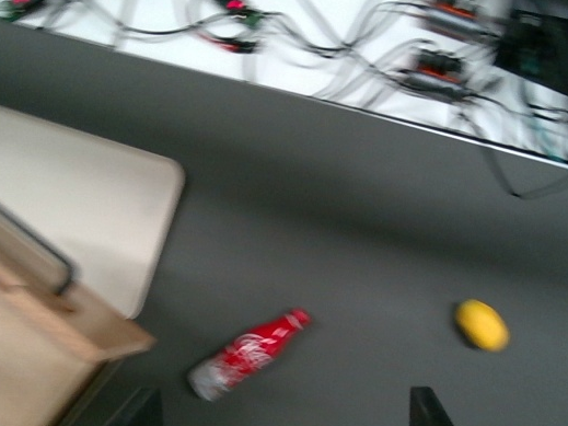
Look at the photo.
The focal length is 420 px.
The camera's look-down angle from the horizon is 81 deg.
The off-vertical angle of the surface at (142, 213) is 90 deg.
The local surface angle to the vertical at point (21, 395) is 86 deg.
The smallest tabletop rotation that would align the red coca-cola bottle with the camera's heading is 54 deg.
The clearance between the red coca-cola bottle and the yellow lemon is 23.9 cm.
